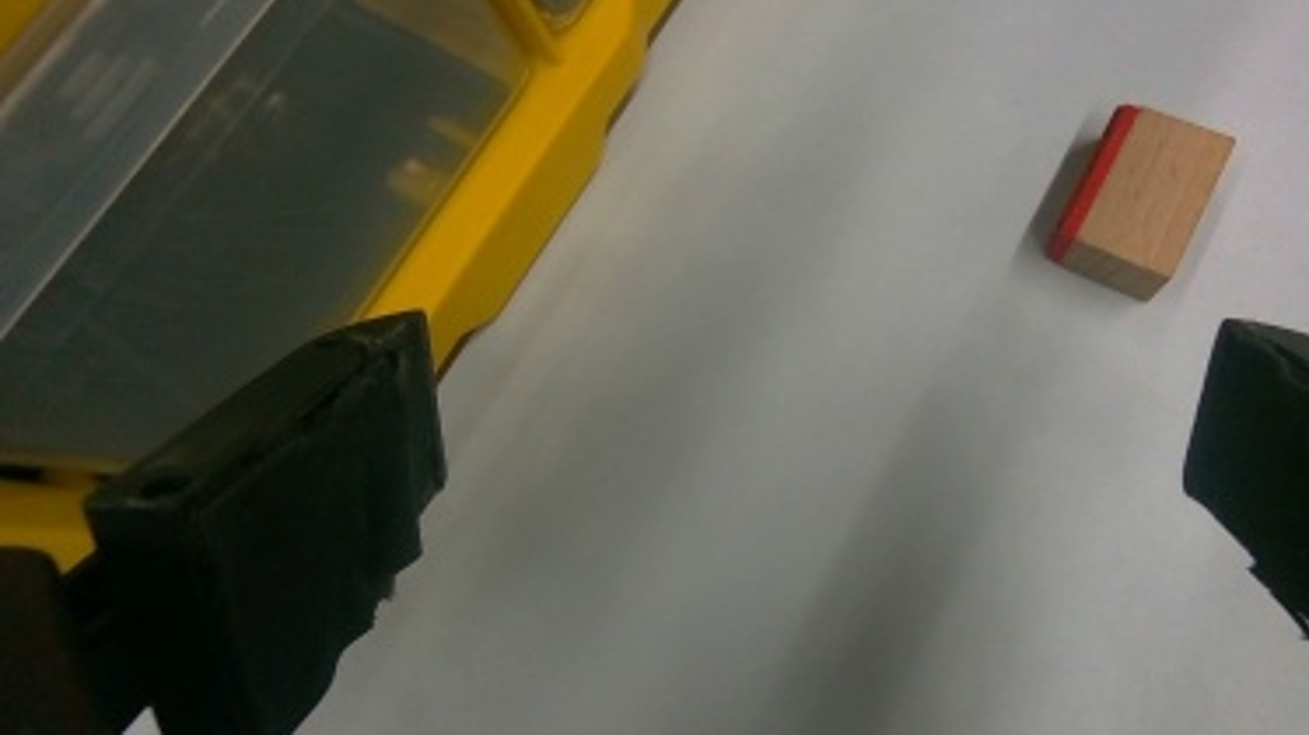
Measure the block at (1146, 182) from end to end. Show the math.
Physical size: about 3.8 cm
Opposite edges: (1096, 283), (1177, 120)
Size in pixels = sqrt((1177 - 1096)^2 + (283 - 120)^2) = 182 px
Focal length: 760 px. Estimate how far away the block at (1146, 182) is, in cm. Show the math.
Distance = focal length * physical size / size in pixels = 760 * 3.8 / 182 = 15.9 cm
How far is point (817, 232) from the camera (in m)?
0.18
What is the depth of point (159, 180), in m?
0.11
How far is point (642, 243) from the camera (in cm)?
18.9
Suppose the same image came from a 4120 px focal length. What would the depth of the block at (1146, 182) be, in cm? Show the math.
Distance = focal length * physical size / size in pixels = 4120 * 3.8 / 182 = 86.0 cm
